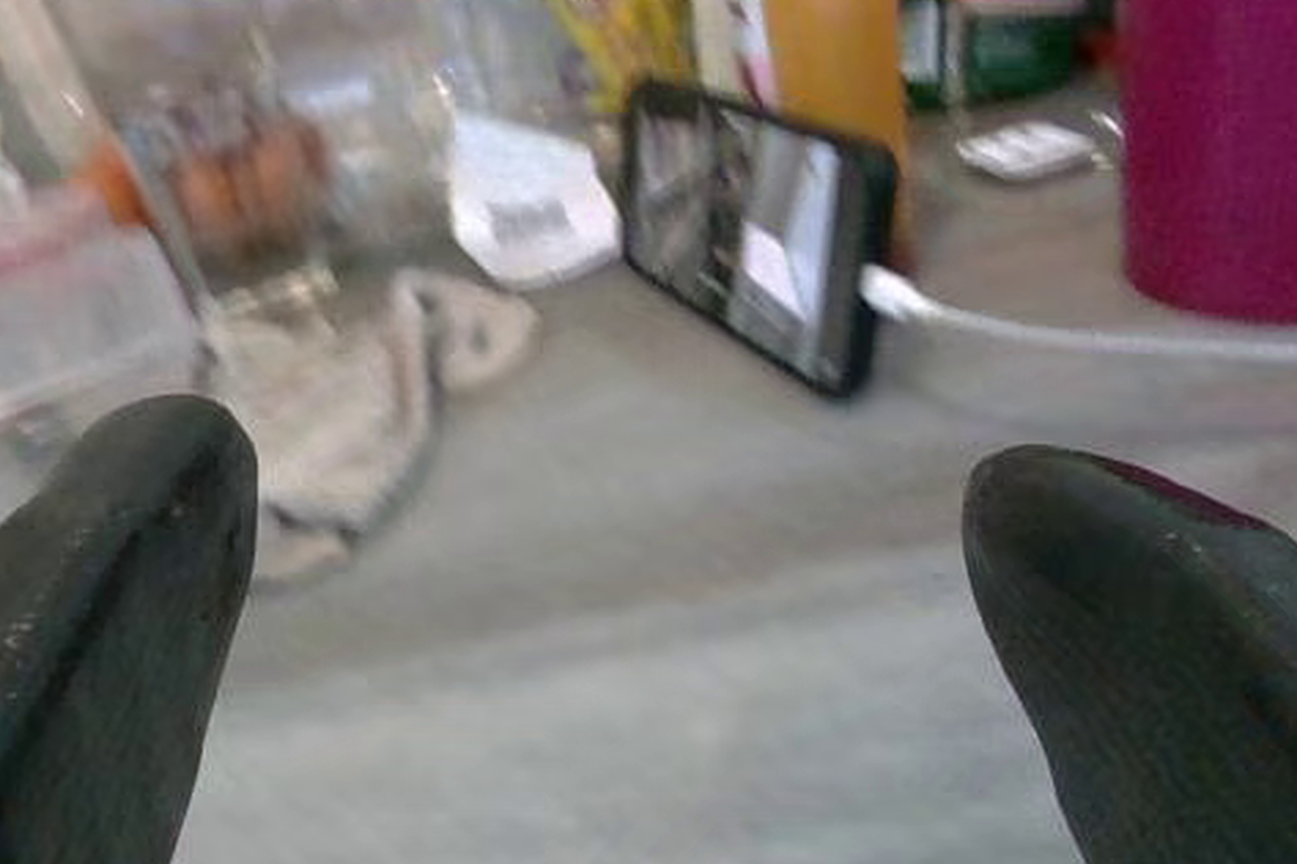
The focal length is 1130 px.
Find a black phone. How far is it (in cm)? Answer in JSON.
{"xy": [752, 207], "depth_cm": 36.3}
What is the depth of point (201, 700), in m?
0.089
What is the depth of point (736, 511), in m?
0.295
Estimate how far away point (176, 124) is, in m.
0.464
